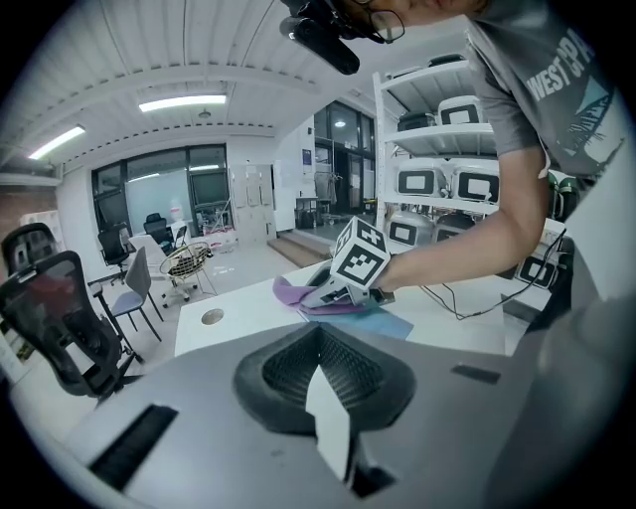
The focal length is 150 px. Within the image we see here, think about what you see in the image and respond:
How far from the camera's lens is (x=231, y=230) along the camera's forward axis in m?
3.204

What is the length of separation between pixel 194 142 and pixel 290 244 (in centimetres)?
324.7

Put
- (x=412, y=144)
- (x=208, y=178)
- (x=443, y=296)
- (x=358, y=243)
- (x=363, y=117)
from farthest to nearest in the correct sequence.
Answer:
(x=363, y=117) > (x=208, y=178) > (x=412, y=144) > (x=443, y=296) > (x=358, y=243)

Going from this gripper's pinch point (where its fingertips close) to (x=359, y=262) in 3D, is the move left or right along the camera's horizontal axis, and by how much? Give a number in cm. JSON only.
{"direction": "right", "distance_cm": 4.8}

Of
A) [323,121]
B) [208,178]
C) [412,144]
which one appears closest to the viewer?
[412,144]

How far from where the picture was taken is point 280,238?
3.547 m

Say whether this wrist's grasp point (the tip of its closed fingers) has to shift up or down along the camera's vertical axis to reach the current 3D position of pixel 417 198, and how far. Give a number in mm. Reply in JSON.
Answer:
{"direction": "up", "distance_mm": 377}

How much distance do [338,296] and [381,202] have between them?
3.103ft

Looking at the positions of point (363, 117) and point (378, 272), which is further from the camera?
point (363, 117)

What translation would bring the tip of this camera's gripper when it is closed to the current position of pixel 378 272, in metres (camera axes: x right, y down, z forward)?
(0.077, -0.024, 0.095)

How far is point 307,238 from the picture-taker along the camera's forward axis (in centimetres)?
311.9

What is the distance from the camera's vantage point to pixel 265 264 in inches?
95.25

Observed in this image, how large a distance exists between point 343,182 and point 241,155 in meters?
3.511

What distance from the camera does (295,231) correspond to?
3628mm

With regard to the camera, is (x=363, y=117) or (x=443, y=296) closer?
(x=443, y=296)

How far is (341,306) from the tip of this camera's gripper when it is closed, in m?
0.208

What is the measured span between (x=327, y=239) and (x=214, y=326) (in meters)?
2.545

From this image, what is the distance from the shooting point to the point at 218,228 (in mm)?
3249

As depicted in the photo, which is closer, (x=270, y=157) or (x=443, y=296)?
(x=443, y=296)

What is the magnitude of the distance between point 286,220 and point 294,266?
169.8 cm

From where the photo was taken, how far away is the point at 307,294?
29.6 cm

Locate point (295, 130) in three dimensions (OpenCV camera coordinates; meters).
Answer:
(-0.618, -3.276, 3.396)

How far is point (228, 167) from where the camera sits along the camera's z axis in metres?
2.816

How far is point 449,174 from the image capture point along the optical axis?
0.697 meters

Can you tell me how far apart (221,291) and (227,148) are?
308.8 cm

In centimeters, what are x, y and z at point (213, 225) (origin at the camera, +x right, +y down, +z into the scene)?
(-257.5, -65.8, 322.0)

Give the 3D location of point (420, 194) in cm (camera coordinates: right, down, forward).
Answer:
(62.2, -35.2, 78.2)
